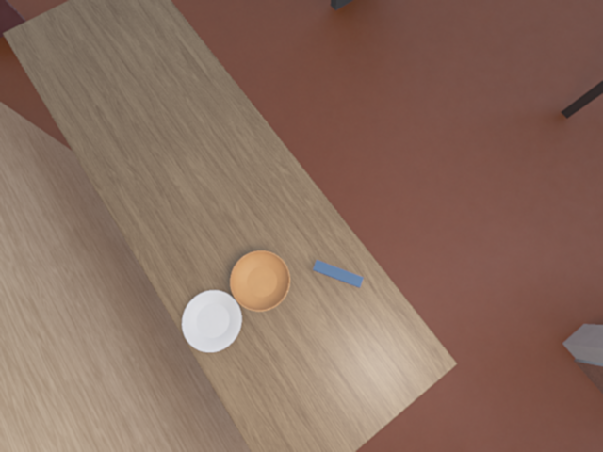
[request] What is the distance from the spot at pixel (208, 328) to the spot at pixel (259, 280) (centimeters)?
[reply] 20 cm
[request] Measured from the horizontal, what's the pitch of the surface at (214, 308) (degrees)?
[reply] 1°
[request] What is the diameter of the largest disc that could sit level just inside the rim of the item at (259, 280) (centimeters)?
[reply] 17 cm
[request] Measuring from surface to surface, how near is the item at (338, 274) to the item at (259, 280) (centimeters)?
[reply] 7 cm
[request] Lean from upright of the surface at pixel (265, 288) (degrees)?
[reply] 90°
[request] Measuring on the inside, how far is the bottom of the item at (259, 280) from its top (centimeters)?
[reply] 4 cm
